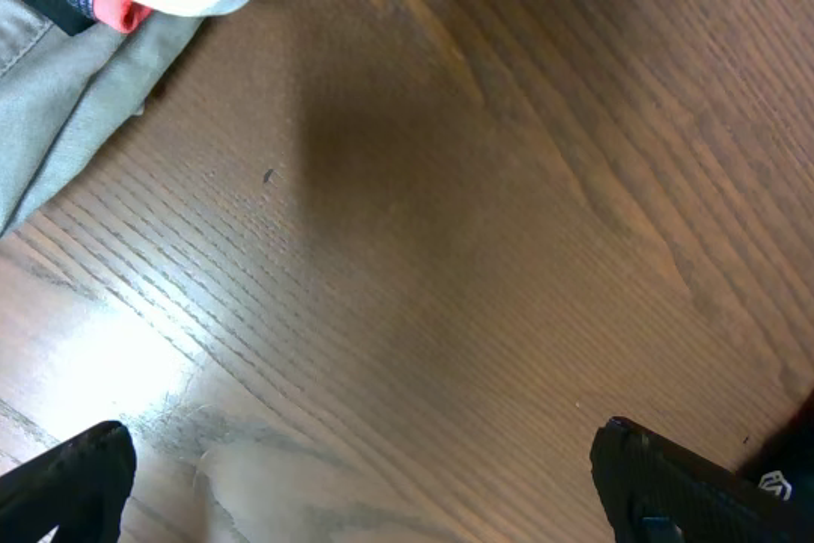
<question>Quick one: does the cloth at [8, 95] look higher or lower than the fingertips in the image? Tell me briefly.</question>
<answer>The cloth at [8, 95] is higher in the image.</answer>
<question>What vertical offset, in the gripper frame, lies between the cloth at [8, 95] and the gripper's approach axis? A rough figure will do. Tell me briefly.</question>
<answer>Around 5 centimeters up, I think.</answer>
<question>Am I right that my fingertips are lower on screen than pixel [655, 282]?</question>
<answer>Yes.</answer>
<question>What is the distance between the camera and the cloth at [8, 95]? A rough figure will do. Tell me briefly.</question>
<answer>16 centimeters or so.</answer>
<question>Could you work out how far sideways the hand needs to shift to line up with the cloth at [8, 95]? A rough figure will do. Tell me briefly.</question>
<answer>Probably 12 centimeters to the left.</answer>
